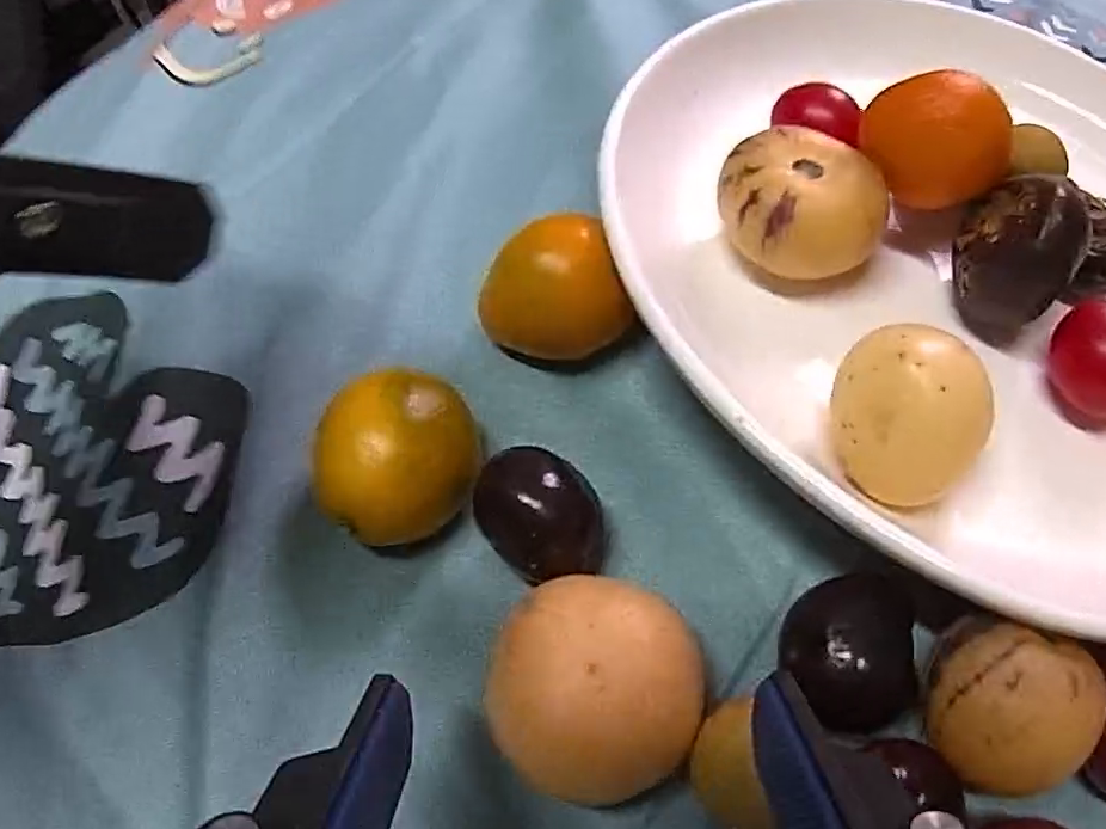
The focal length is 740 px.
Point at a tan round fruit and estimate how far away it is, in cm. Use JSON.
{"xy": [596, 689], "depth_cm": 12.8}
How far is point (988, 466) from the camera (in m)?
0.162
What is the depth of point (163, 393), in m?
0.198
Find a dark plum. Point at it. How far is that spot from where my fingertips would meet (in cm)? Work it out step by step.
Where the fingertips would meet: at (592, 706), depth ≈ 12.9 cm
Dark plum: at (538, 513), depth ≈ 15.0 cm
Forward = object depth - fingertip depth = 15.0 - 12.9 = 2.1 cm
Right of the fingertips ≈ -1.1 cm
Down from the fingertips ≈ -3.5 cm
Total distance = sqrt(forward^2 + right^2 + down^2) = sqrt(2.1^2 + (-1.1)^2 + (-3.5)^2) = 4.2 cm
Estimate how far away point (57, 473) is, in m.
0.190
